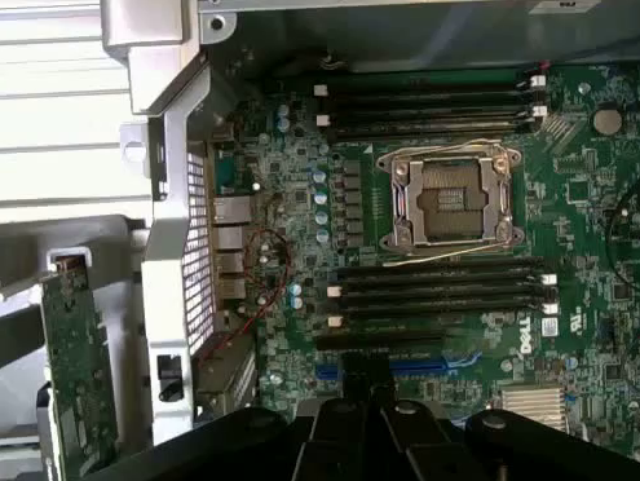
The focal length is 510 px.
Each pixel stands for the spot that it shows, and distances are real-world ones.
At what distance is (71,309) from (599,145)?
14.63 inches

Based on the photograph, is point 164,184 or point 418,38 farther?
point 418,38

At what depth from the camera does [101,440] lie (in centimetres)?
34.8

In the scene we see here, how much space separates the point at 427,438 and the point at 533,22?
24.4cm

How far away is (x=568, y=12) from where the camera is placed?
9.81 inches

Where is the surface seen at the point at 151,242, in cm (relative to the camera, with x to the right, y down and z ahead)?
(-7.1, 0.1, 21.5)

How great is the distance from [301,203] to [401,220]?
0.070 m

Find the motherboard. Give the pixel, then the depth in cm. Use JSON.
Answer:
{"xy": [586, 176], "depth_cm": 35.3}

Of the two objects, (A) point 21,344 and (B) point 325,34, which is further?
(A) point 21,344

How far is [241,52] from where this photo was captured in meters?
0.274

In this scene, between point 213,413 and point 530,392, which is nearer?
point 213,413

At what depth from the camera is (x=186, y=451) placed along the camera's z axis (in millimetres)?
92

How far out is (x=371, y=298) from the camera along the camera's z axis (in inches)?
14.09

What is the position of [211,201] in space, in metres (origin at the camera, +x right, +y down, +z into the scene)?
(-0.070, -0.025, 0.327)

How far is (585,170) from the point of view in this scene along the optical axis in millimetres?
353

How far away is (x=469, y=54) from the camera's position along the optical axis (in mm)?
322

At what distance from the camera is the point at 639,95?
349 mm

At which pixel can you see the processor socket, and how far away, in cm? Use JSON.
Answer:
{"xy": [451, 203], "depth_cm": 35.4}

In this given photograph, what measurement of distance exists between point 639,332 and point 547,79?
0.192 meters
